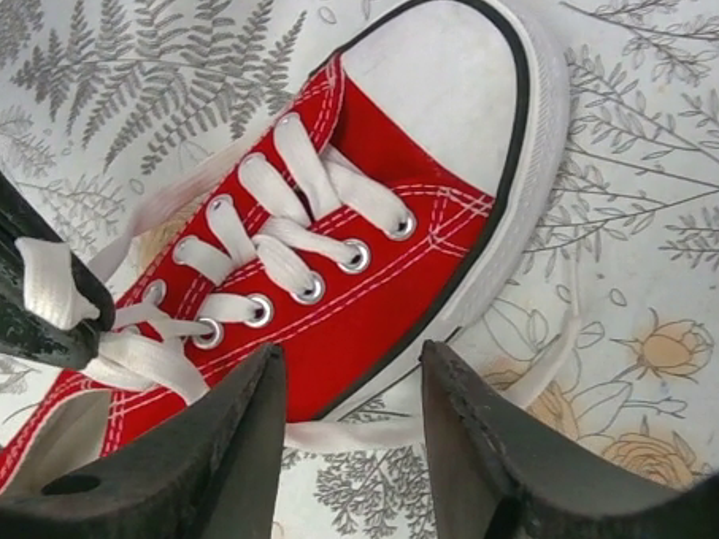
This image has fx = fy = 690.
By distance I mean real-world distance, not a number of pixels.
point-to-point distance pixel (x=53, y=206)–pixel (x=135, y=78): 6.9 cm
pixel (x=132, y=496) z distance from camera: 6.8 cm
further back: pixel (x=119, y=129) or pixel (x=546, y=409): pixel (x=119, y=129)
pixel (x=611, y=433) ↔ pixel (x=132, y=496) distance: 17.1 cm
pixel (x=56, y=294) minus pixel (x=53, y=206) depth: -15.9 cm
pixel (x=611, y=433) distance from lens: 20.5 cm
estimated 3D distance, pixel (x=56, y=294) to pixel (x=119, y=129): 17.0 cm
